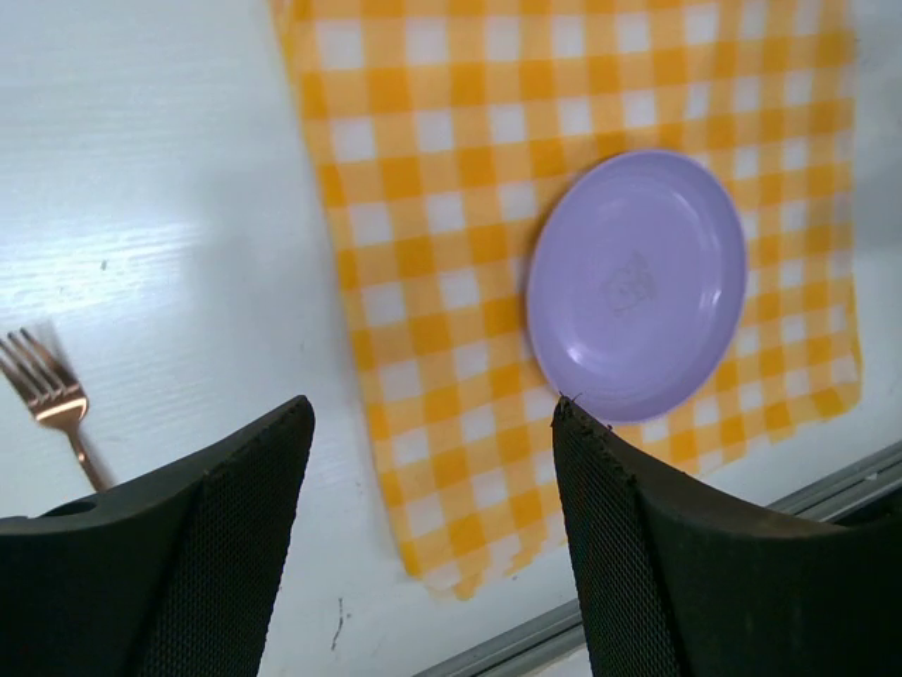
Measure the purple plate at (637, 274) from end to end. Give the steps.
Actual size ≈ 19.6 cm
Endpoints: (637, 153), (637, 421)
Size in the image = 421 − 153 = 268 px
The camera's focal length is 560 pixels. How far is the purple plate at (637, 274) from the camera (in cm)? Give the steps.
Depth = focal length × actual size / size in the image = 560 × 19.6 / 268 = 41.0 cm
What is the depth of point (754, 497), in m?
0.530
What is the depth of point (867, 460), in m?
0.588
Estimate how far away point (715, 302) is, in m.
0.443
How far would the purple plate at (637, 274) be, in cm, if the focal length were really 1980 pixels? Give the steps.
Depth = focal length × actual size / size in the image = 1980 × 19.6 / 268 = 144.8 cm
